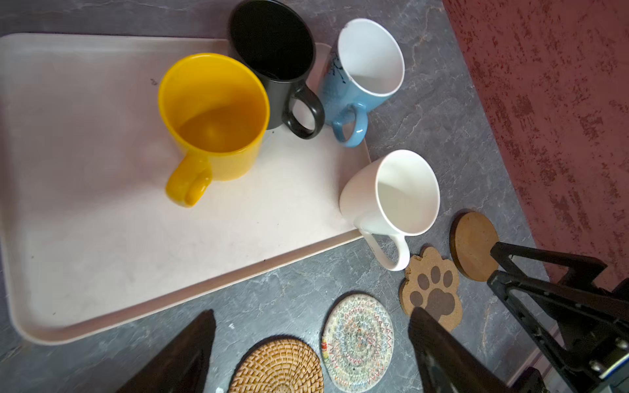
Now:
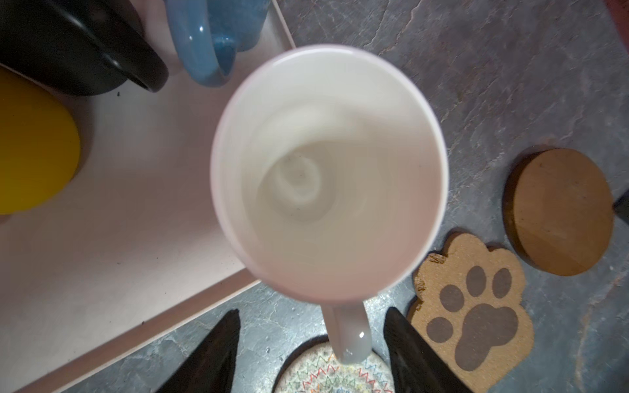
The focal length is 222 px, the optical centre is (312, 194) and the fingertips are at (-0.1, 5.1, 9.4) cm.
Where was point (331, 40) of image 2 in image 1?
[375, 131]
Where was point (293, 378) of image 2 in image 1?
[340, 310]
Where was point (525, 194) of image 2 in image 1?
[460, 232]
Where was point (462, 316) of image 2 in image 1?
[428, 293]
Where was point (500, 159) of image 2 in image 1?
[449, 211]
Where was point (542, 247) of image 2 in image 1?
[467, 262]
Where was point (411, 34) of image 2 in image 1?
[412, 138]
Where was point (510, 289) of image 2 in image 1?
[451, 283]
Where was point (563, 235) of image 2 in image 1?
[477, 258]
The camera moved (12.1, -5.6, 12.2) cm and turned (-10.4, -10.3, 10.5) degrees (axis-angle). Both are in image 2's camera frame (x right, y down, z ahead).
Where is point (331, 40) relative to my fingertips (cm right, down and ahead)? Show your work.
In image 1: (375, 131)
Lens distortion: small
Corrected for the turn = (375, 131) rotated by (10.4, 10.3, -10.5) degrees = (409, 62)
Shift in x = 409 - 331 = 78 px
Pixels from centre = 409 - 312 = 97 px
Depth = (focal length * move right - pixels from centre * move ahead) / shift = (222 * 12.1 - 97 * 12.2) / 78 = (2686.2 - 1183.4) / 78 = 1502.8 / 78 = 19.3 cm
Right of the camera ~ 1.6 cm
Down from the camera ~ -12.6 cm
Offset = (right, down, depth) - fingertips = (1.6, -12.6, 19.3) - (-0.1, 5.1, 9.4) = (1.7, -17.7, 9.9) cm
Between the fingers? no
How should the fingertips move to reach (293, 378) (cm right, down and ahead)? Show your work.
In image 1: (340, 310)
Lens distortion: small
Corrected for the turn = (340, 310) rotated by (10.4, 10.3, -10.5) degrees = (395, 257)
Shift in y = 257 - 378 = -121 px
Pixels from centre = 257 - 194 = 63 px
Depth = (focal length * move down - pixels from centre * move ahead) / shift = (222 * (-5.6) - 63 * 12.2) / (-121) = (-1243.2 - 768.6) / (-121) = -2011.8 / (-121) = 16.6 cm
Right of the camera ~ -1.4 cm
Down from the camera ~ 12.9 cm
Offset = (right, down, depth) - fingertips = (-1.4, 12.9, 16.6) - (-0.1, 5.1, 9.4) = (-1.3, 7.8, 7.2) cm
Between the fingers? no
